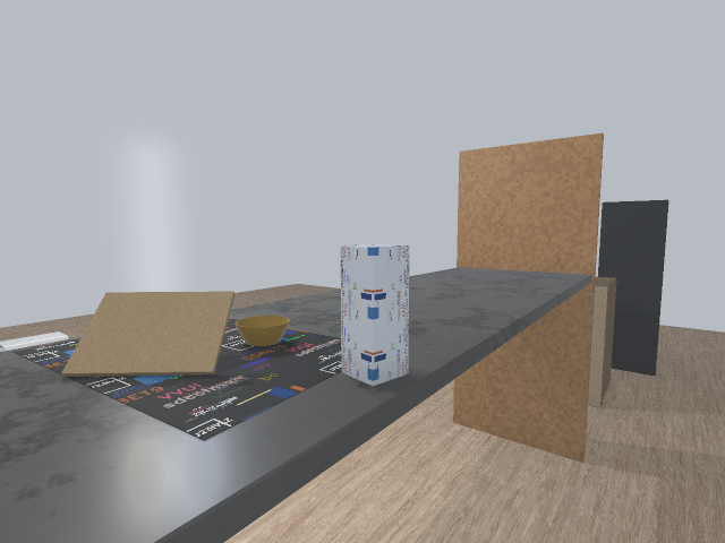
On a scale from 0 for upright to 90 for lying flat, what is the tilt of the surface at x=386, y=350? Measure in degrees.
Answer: 0
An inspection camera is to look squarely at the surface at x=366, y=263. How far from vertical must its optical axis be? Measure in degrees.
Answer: 90
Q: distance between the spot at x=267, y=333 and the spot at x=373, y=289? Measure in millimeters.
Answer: 224
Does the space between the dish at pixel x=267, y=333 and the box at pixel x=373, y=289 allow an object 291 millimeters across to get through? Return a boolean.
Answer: False
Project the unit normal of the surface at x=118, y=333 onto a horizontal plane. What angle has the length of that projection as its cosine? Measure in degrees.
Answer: 50
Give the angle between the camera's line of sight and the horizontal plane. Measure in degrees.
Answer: 6
